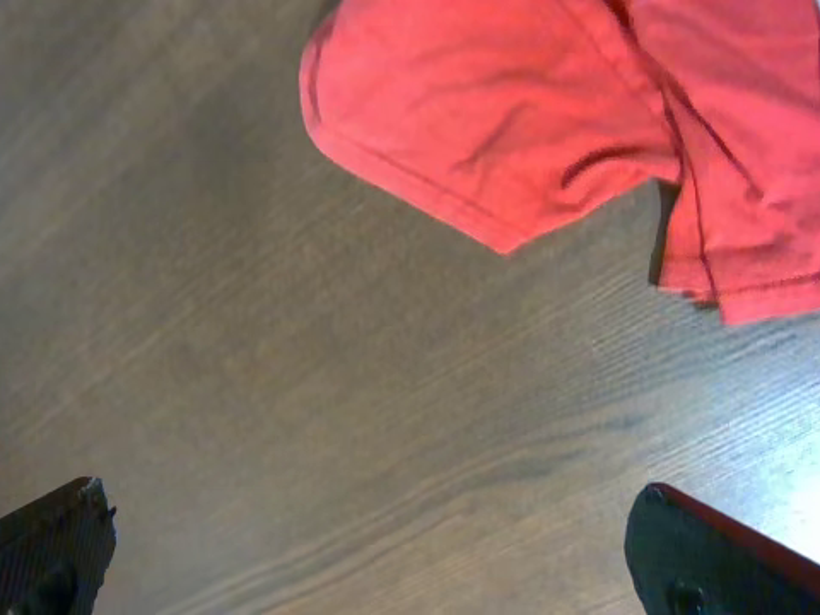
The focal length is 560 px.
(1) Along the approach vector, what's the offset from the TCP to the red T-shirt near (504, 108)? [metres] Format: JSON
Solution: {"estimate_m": 0.217}
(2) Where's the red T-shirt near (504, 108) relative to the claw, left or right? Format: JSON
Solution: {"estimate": "right"}
